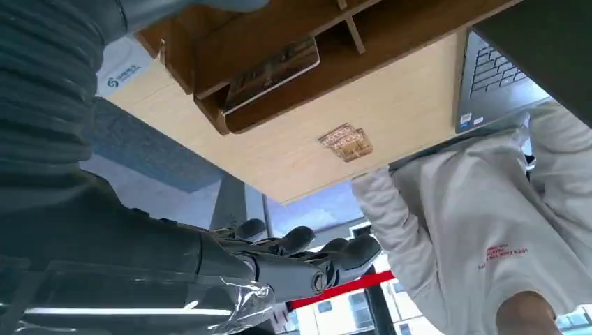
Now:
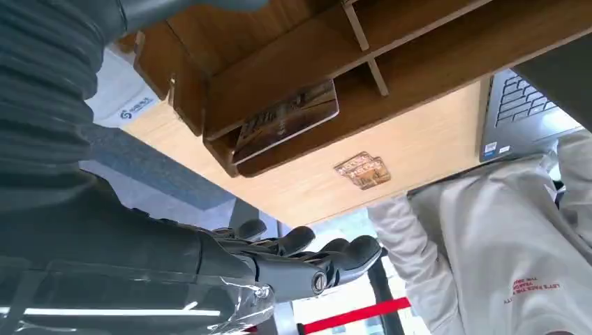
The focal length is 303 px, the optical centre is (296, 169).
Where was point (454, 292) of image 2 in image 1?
[434, 261]
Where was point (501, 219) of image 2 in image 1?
[477, 191]
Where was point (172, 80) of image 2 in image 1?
[162, 40]
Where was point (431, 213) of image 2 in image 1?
[411, 188]
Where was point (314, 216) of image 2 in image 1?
[299, 189]
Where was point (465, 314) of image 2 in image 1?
[443, 280]
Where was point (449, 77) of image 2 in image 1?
[420, 34]
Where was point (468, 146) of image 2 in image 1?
[444, 117]
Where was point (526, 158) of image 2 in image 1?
[499, 133]
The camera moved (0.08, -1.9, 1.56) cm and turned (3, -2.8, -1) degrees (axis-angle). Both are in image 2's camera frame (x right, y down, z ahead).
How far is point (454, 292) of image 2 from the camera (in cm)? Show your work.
Same point in image 1: (434, 261)
Lens distortion: small
Corrected for the turn = (434, 261) rotated by (-3, 2.8, 1) degrees = (453, 284)
Shift in y = 284 − 292 = -8 px, too small to triangulate
Depth by eye ≈ 78.0 cm
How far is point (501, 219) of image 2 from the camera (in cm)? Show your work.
Same point in image 1: (477, 191)
Lens distortion: small
Corrected for the turn = (477, 191) rotated by (-3, 2.8, 1) degrees = (498, 211)
Shift in y = 211 − 219 = -8 px, too small to triangulate
Depth by eye ≈ 77.5 cm
